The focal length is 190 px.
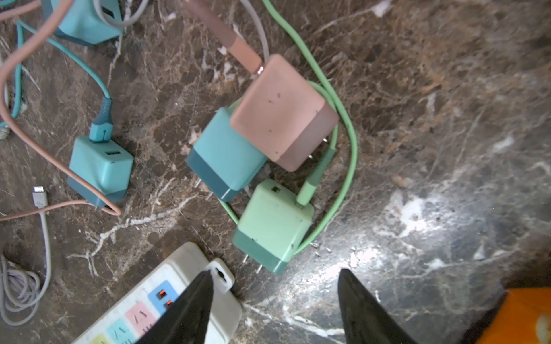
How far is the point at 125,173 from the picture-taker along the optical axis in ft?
0.565

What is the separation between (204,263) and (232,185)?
0.281 ft

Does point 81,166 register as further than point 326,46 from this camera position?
Yes

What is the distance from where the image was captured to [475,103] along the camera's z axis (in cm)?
10.1

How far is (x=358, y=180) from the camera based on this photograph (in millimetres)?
125

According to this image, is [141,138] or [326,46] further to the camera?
[141,138]

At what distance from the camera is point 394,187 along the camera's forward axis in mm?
120

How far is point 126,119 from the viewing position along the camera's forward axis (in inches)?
6.75

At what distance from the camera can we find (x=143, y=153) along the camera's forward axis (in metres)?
0.173

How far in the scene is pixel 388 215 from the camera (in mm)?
124

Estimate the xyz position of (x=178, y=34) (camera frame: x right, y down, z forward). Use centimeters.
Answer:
(-7.1, -9.4, 14.2)

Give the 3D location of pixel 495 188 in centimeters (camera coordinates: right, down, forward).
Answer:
(12.0, 1.0, 10.5)

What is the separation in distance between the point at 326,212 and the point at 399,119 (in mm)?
71

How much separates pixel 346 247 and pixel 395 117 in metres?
0.085

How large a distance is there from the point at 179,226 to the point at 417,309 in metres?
0.195

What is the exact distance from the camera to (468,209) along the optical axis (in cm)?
11.1

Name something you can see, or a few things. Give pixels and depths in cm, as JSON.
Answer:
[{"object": "green plug", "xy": [273, 226], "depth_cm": 12.0}, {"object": "pink plug", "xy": [280, 113], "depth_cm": 9.7}]

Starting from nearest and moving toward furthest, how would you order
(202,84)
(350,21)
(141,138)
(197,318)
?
(197,318) < (350,21) < (202,84) < (141,138)
